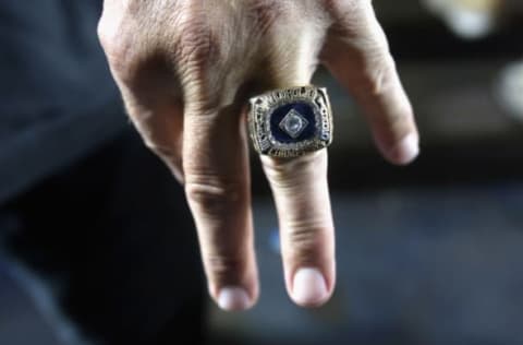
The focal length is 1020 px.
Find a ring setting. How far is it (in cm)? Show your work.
Location: (291, 121)
Opposite edges: (250, 129), (331, 114)
Apparent size = √((331 − 250)² + (129 − 114)²) = 82 px
True size ≈ 2.6 cm
Distance from the camera = focal length × true size ÷ apparent size = 1020 × 2.6 ÷ 82 = 32.3 cm
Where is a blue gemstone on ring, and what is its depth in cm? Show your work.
Location: (293, 122)
Opposite edges: (270, 128), (315, 118)
Apparent size = √((315 − 270)² + (128 − 118)²) = 46 px
True size ≈ 1.4 cm
Distance from the camera = focal length × true size ÷ apparent size = 1020 × 1.4 ÷ 46 = 31.0 cm
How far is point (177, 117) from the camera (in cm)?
33.7
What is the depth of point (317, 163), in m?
0.325
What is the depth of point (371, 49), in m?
0.336
